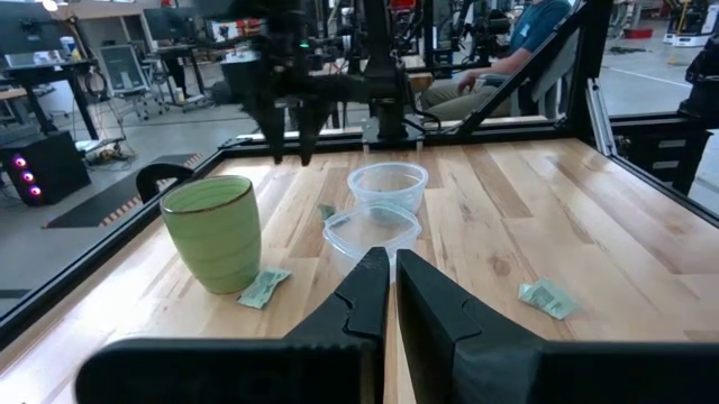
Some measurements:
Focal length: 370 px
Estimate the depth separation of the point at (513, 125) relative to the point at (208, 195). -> Relative to the camera, the point at (513, 125) is deeper than the point at (208, 195) by 36.8 centimeters.
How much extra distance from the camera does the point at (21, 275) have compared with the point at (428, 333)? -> The point at (21, 275) sits deeper in the scene than the point at (428, 333), by 197.4 centimeters.
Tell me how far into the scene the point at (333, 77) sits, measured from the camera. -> The z-distance from the camera to the point at (333, 77) is 40.2 centimeters.
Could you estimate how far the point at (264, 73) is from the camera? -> The camera's distance to the point at (264, 73) comes out to 37.1 centimeters.
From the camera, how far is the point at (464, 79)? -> The point at (464, 79) sits 171.4 centimeters from the camera.
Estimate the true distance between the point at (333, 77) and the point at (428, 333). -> The real-world distance between the point at (333, 77) and the point at (428, 333) is approximately 37.3 centimeters.
